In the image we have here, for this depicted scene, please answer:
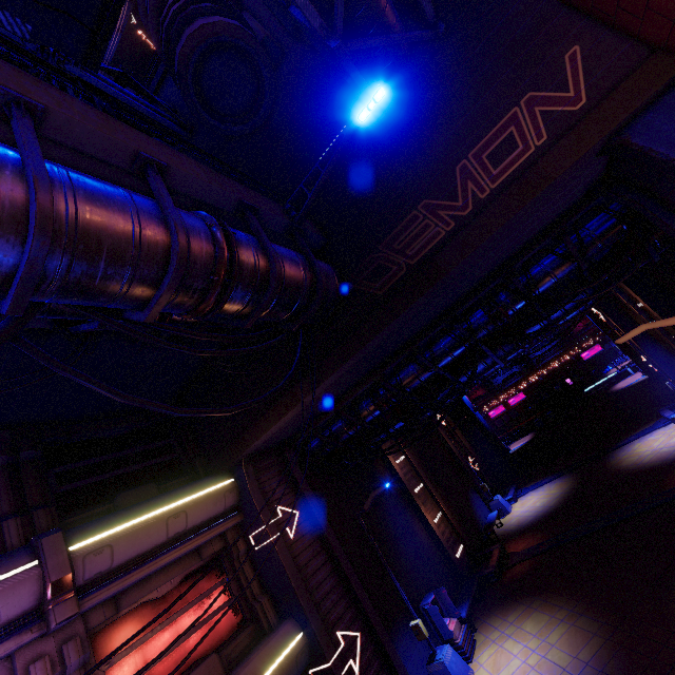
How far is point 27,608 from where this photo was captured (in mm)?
6566

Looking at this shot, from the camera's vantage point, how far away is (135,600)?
8.37 meters

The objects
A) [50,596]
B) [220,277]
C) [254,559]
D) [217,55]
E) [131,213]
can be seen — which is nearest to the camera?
[131,213]

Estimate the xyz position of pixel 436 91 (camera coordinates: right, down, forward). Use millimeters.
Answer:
(2276, -5684, 7789)

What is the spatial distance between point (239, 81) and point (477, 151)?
6.96 metres

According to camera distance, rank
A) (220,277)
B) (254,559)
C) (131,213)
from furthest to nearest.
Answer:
(254,559) > (220,277) > (131,213)

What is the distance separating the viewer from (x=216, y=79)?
9250 millimetres

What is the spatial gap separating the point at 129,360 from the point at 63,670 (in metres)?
6.56

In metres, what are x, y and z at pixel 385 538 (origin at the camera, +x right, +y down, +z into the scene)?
(2.03, 8.48, 14.24)

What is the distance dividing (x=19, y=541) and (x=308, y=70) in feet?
46.6

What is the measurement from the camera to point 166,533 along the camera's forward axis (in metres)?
8.91

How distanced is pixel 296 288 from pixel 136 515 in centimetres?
715

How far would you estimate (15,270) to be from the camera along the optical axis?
3609 millimetres

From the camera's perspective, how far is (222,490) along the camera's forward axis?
34.7 feet

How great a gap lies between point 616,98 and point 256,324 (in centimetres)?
831

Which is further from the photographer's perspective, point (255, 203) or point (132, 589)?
point (132, 589)

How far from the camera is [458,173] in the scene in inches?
289

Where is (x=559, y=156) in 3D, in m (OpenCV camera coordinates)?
(4.08, -3.32, 6.20)

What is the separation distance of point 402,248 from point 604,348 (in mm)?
51008

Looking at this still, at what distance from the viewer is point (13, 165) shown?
349cm

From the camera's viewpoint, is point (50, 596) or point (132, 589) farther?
point (132, 589)

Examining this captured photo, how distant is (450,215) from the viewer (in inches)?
289

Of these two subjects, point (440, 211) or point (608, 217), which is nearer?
point (440, 211)
